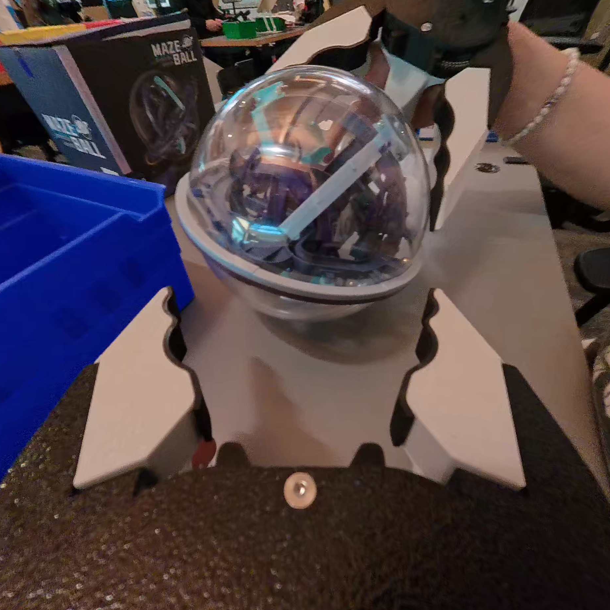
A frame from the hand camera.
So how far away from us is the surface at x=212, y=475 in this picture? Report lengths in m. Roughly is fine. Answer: approximately 0.05 metres
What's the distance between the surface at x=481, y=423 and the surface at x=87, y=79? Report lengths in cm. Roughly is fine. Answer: approximately 43 centimetres
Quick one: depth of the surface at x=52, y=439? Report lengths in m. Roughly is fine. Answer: approximately 0.06 metres
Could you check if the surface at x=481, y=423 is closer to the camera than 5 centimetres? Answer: no
